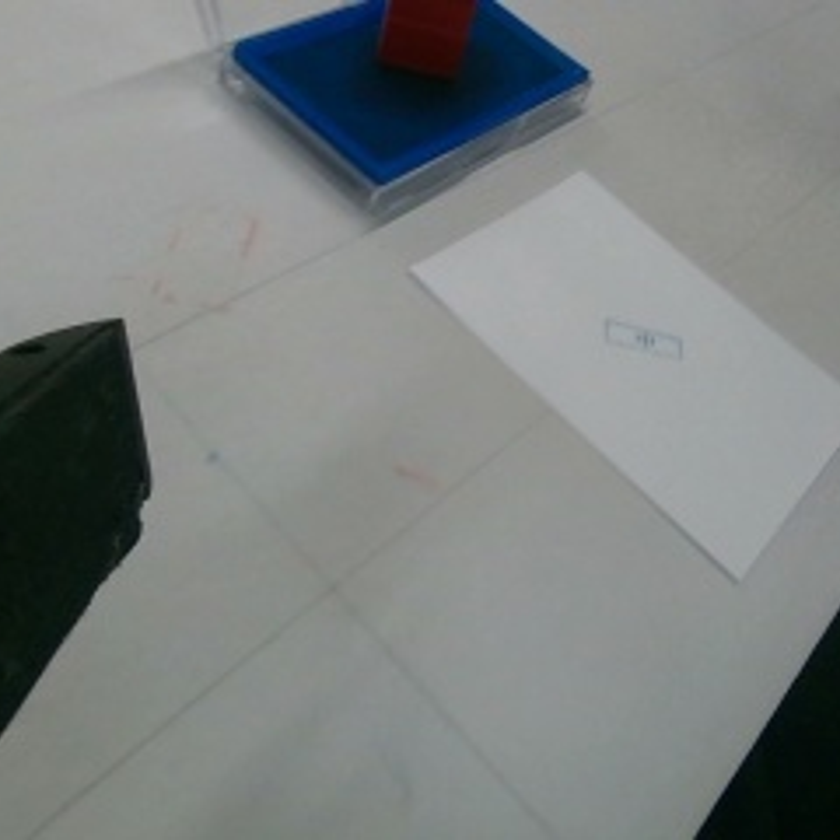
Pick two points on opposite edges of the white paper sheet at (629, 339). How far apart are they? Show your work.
True size ≈ 14.6 cm
Edge pixels: (497, 222), (800, 492)
Size in the image = √((800 − 497)² + (492 − 222)²) = 406 px
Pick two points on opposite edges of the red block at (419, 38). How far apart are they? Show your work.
True size ≈ 3.2 cm
Edge pixels: (383, 38), (467, 38)
Size in the image = 467 − 383 = 84 px
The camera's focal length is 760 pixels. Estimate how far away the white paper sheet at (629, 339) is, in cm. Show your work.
Depth = focal length × true size ÷ size in the image = 760 × 14.6 ÷ 406 = 27.3 cm
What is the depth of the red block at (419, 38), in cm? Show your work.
Depth = focal length × true size ÷ size in the image = 760 × 3.2 ÷ 84 = 29.0 cm
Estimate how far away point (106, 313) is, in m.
0.224
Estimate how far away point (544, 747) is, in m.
0.192
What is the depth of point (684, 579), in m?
0.228
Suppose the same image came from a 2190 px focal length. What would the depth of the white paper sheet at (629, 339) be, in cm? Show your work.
Depth = focal length × true size ÷ size in the image = 2190 × 14.6 ÷ 406 = 78.8 cm
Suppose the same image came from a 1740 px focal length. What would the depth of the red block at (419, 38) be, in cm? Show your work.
Depth = focal length × true size ÷ size in the image = 1740 × 3.2 ÷ 84 = 66.3 cm
